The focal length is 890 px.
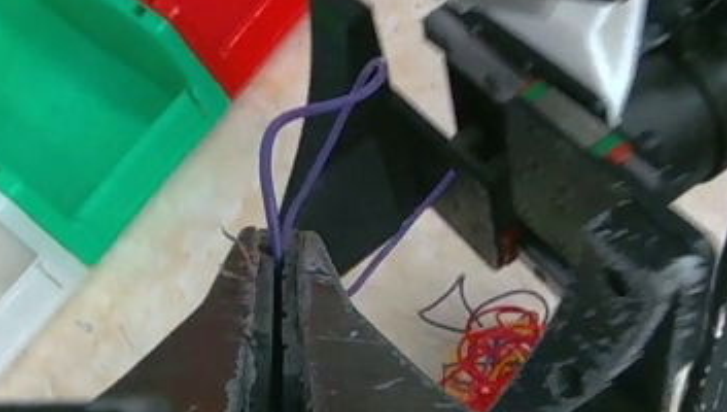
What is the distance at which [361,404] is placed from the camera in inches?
3.13

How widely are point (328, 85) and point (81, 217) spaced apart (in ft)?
0.771

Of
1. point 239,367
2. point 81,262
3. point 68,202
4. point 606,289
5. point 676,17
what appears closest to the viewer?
point 239,367

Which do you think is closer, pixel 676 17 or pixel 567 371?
pixel 567 371

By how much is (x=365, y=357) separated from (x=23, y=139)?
1.526 feet

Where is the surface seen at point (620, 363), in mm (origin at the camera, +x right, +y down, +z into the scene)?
(57, 35, 208)

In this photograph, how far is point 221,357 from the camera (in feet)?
0.297

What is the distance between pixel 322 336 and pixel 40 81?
1.548 feet

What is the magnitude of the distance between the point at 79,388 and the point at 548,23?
0.362 meters

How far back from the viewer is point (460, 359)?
49.3 cm

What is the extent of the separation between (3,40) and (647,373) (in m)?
0.444

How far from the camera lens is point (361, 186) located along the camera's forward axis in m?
0.289

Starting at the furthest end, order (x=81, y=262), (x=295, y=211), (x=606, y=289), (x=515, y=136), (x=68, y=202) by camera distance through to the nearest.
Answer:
1. (x=68, y=202)
2. (x=81, y=262)
3. (x=295, y=211)
4. (x=515, y=136)
5. (x=606, y=289)

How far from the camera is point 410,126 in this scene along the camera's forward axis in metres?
0.282

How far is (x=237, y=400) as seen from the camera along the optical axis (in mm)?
81

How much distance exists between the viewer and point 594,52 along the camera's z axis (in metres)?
0.202

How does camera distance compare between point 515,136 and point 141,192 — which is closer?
point 515,136

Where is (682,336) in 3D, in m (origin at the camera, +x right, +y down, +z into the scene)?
(0.070, 0.028, 0.206)

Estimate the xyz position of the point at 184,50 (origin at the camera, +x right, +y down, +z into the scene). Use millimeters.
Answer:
(-97, -84, 467)

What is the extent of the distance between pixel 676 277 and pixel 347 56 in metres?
0.110

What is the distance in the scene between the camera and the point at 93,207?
0.457m

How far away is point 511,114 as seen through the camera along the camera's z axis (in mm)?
219

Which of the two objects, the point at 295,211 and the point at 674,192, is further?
the point at 295,211
